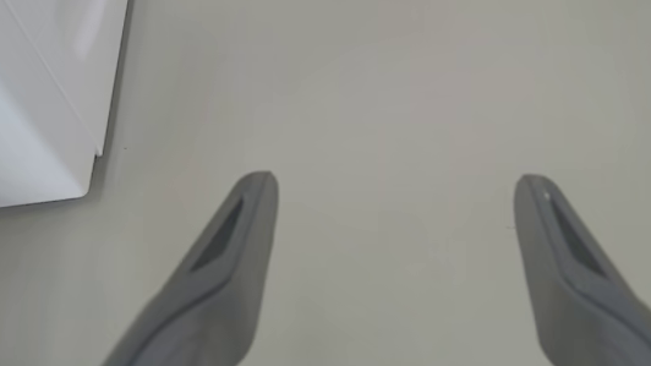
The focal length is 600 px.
### Does the spot at pixel (590, 113) lie beyond 20 centimeters of the camera? (yes/no)
Yes.

### What distance separates the spot at pixel (425, 20) from the camera? Reply in plain English.
Around 57.3 centimeters.

### How far apart are the spot at pixel (425, 20) and the spot at pixel (496, 78) in real space, point to point? Reply in plain English.
About 9.9 centimeters apart.

### Looking at this photo, what's the depth of the spot at pixel (110, 282)? Reply in plain English.
The spot at pixel (110, 282) sits about 44.7 centimeters away.

### Compare the depth of the spot at pixel (496, 78) and the spot at pixel (431, 329); which is closer to the camera? Reply in plain English.
The spot at pixel (431, 329).

